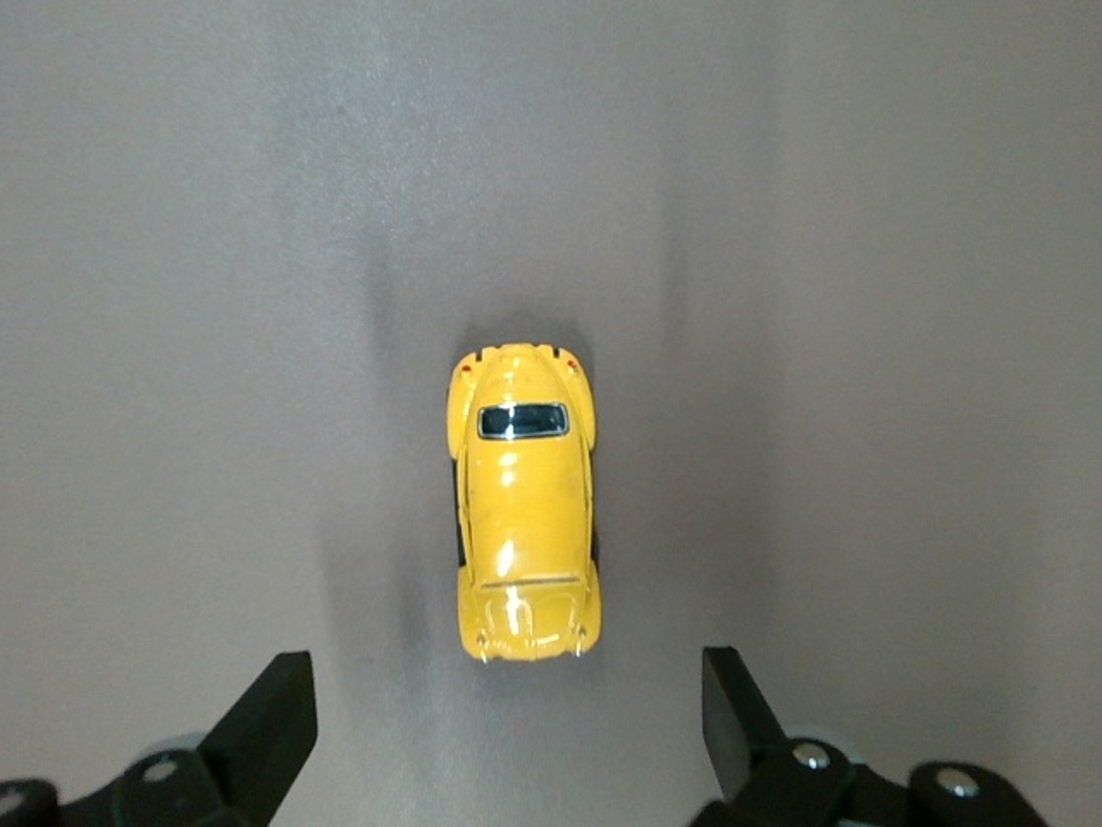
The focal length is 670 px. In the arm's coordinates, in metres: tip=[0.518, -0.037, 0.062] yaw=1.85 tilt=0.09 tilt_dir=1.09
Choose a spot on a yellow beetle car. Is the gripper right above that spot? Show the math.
Yellow beetle car: at (522, 503)
Going straight down, the gripper lands at: (509, 584)
Offset right in the picture ≈ 0.005 m
Offset up in the picture ≈ 0.026 m
Picture right, in the arm's axes = (cos(yaw), sin(yaw)) = (cos(1.85), sin(1.85)) = (-0.276, 0.961)
Picture up, in the arm's axes = (-sin(yaw), cos(yaw)) = (-0.961, -0.276)
Move = offset right × picture right + offset up × picture up = 0.005 × (-0.276, 0.961) + 0.026 × (-0.961, -0.276) = (-0.026, -0.002) m
Target = tip + move = (0.518, -0.037) + (-0.026, -0.002) = (0.492, -0.039) m
Length of the move = √((-0.026)² + (-0.002)²) = 0.026 m
Lined up (within 0.02 m)? 0.026 ≥ 0.02, so no
